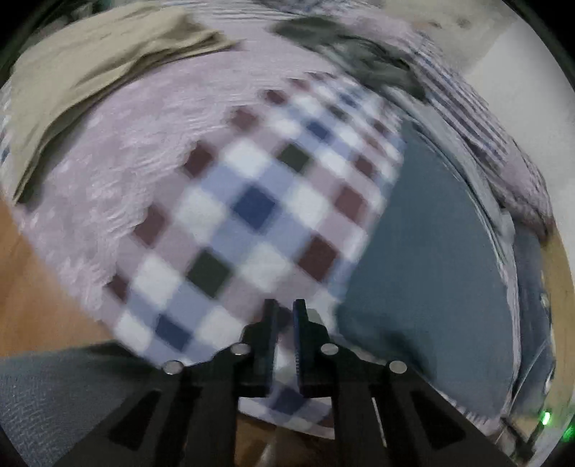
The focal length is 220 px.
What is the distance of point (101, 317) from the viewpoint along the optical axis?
0.090 metres

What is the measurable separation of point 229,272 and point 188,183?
0.059 metres

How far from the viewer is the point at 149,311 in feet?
0.336

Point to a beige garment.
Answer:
[90,64]

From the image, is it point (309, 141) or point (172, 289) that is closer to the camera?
point (172, 289)

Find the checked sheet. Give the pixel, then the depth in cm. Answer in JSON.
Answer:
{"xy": [251, 200], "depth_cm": 13.0}

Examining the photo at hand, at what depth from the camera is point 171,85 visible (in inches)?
4.76

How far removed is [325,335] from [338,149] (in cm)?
14.7

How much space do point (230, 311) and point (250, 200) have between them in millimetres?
66

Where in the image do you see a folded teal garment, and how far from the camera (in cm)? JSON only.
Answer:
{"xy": [431, 251], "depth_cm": 17.7}

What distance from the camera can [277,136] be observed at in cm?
14.9

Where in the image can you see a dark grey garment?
(359, 54)

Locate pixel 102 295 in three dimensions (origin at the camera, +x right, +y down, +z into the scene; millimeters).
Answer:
(-103, 27, 93)

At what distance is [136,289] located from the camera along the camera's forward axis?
10.2 centimetres

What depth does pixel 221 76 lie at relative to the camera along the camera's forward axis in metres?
0.142

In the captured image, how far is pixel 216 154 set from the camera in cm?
12.9

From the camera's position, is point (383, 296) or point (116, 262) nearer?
point (116, 262)

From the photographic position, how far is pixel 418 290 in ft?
0.531

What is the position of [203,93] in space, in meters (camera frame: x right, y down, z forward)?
(-0.061, -0.118, 0.130)

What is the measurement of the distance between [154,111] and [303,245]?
0.467 ft
